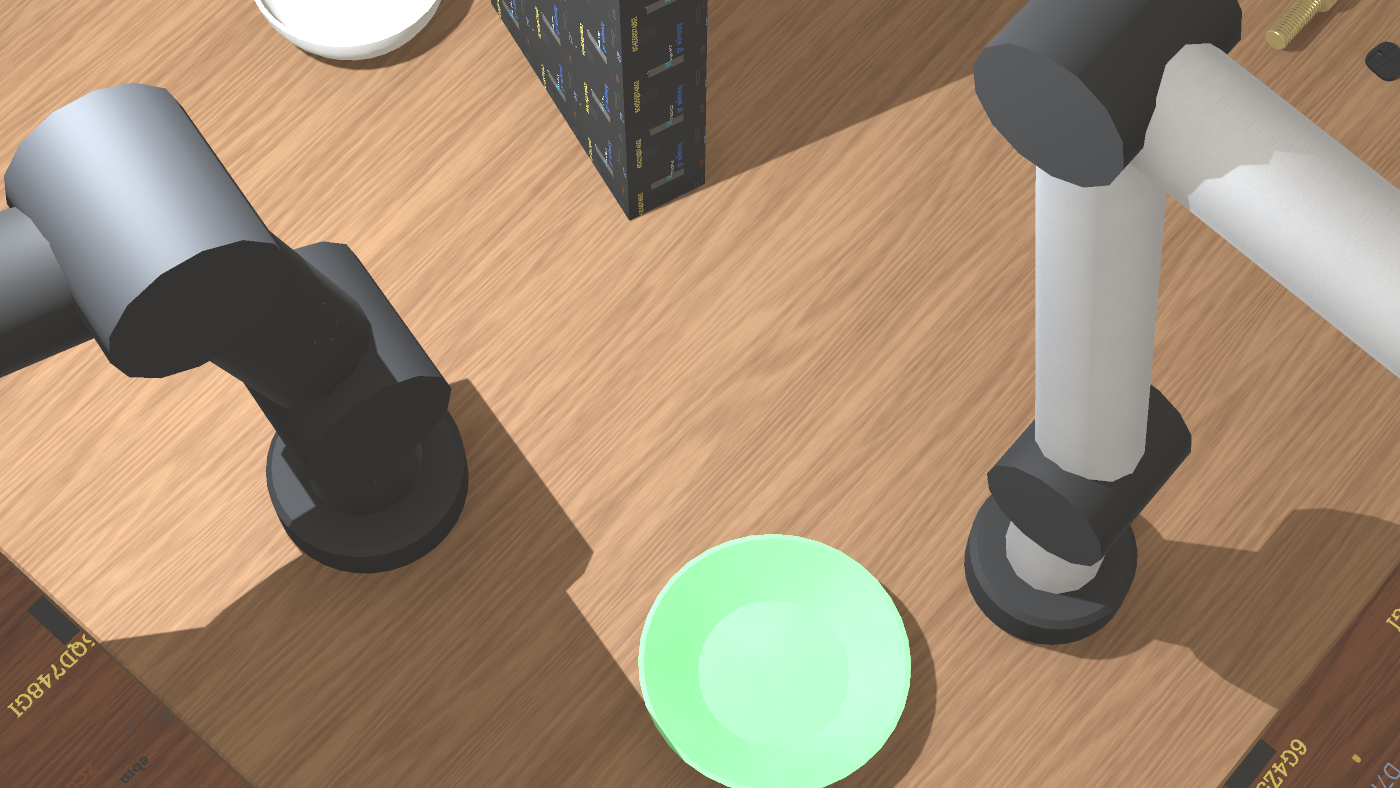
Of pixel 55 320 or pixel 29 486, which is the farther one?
pixel 29 486

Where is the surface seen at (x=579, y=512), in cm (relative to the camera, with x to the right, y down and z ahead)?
(-7.2, 7.0, 133.0)

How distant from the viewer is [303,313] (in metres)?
1.071

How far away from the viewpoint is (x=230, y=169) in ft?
4.688

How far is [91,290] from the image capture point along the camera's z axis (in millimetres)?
946

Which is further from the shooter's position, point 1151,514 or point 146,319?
point 1151,514

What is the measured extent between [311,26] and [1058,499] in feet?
2.049

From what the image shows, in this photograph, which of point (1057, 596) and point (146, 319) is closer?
point (146, 319)

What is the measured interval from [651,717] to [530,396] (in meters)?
0.224

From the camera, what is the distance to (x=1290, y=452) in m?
1.350

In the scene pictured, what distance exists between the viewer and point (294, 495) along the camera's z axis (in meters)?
1.296

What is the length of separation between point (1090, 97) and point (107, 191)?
0.411m

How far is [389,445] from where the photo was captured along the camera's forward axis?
1.191 metres

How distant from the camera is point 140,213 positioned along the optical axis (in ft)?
3.086

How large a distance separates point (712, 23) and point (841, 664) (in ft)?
1.476

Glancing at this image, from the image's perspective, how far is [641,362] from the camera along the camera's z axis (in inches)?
54.04

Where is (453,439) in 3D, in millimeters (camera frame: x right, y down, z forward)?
(-145, 27, 1312)
